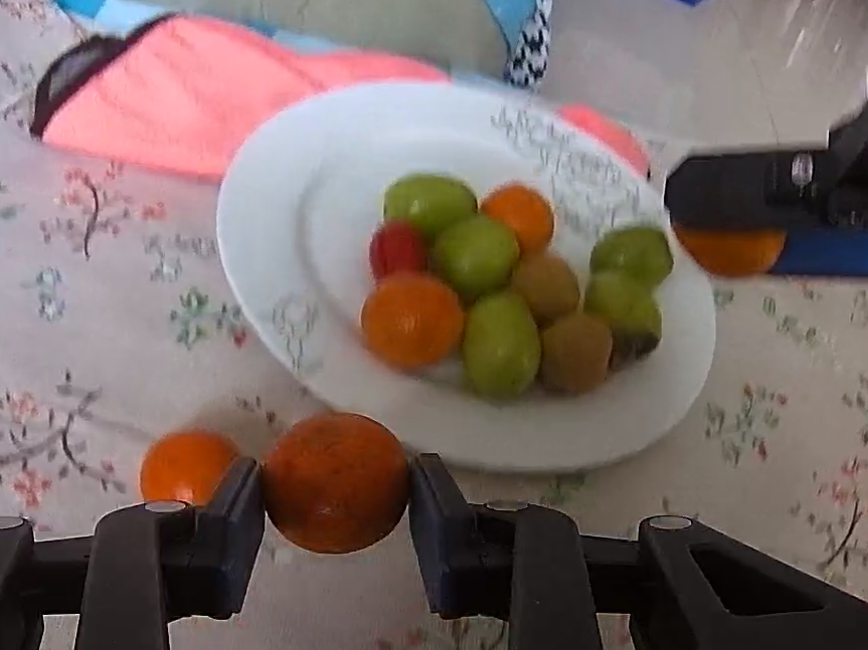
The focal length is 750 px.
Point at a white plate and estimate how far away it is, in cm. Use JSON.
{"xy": [304, 186], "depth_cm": 29.6}
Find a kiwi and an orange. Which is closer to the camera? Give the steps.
Kiwi: at (578, 345), depth ≈ 24.3 cm
Orange: at (338, 476), depth ≈ 13.7 cm
Depths: 13.7 < 24.3
Closer: orange
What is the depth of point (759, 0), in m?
1.752
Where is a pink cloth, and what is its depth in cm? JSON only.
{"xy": [181, 99], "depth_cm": 31.8}
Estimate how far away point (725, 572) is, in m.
0.082
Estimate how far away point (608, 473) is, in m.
0.235
